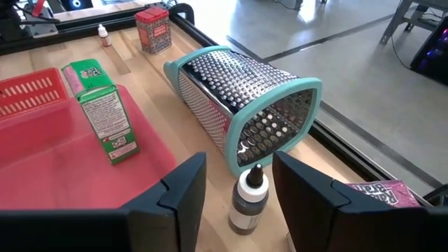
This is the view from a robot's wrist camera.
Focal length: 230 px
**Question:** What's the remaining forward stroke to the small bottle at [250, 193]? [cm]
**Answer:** Approximately 6.9 cm.

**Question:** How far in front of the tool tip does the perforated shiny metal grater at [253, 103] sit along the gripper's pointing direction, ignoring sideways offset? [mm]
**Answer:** 137 mm.

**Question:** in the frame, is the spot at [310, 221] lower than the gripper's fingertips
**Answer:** Yes.

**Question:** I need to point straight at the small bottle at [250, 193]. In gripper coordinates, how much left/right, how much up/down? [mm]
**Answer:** The gripper should go 14 mm to the right and 70 mm down.

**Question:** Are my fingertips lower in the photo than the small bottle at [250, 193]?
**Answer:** No.

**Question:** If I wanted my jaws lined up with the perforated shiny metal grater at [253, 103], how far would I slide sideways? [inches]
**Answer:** 0.8 in to the right, roughly.

